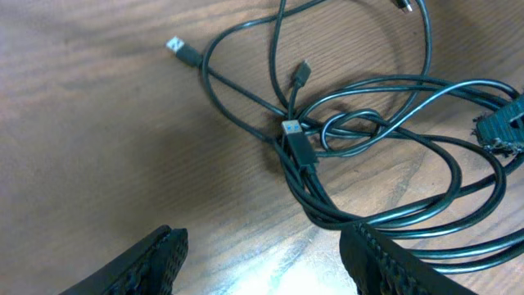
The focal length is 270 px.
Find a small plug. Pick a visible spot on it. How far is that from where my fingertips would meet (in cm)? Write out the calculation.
Where the fingertips would meet: pixel (261, 241), depth ~ 9.5 cm
Small plug: pixel (186, 53), depth ~ 22.3 cm
Ahead = object depth - fingertip depth = 22.3 - 9.5 = 12.8 cm
Right of the fingertips ~ -6.5 cm
Down from the fingertips ~ -11.3 cm
Distance = sqrt(ahead**2 + right**2 + down**2) = sqrt(12.8**2 + (-6.5)**2 + (-11.3)**2) = 18.3 cm
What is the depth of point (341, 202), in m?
0.211
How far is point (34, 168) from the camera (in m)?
0.188
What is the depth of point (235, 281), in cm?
18.7
